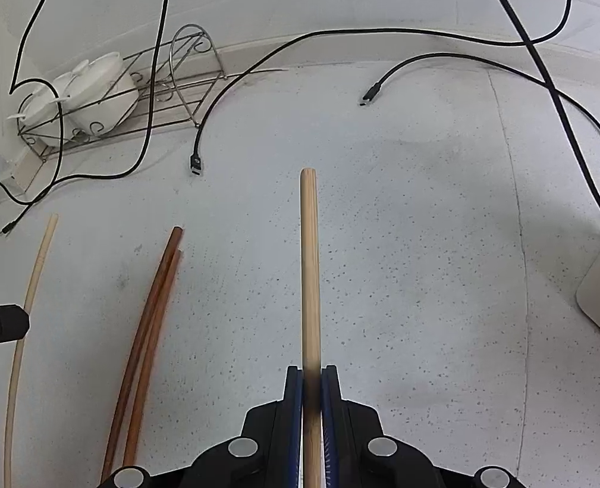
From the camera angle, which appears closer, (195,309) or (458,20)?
(195,309)

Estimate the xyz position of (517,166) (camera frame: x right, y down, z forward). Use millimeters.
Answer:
(165, -64, 241)

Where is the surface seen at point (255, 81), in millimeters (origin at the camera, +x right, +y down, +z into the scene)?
(-50, -187, 387)

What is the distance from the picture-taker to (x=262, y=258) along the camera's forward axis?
0.824ft

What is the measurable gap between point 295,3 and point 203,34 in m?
0.110

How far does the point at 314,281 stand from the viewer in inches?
5.22

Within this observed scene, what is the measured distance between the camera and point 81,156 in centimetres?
41.8

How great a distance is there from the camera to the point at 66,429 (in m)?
0.214

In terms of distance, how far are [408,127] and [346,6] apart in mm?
154

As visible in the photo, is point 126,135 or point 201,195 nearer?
point 201,195

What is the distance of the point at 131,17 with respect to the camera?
1.154 ft

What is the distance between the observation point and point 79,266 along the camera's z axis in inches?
11.90

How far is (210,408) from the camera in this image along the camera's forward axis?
202 millimetres

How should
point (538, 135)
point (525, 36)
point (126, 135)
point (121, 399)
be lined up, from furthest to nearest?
point (126, 135) → point (538, 135) → point (121, 399) → point (525, 36)

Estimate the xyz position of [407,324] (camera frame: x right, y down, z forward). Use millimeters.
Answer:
(62, 45, 201)

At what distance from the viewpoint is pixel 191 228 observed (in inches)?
11.21

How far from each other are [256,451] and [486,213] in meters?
0.218

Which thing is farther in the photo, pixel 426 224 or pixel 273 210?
pixel 273 210

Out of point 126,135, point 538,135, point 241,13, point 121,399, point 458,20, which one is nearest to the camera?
point 121,399

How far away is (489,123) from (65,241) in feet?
1.384

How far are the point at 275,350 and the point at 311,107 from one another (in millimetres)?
230

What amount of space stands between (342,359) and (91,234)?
27.1 centimetres

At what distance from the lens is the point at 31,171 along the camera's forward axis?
0.440 m
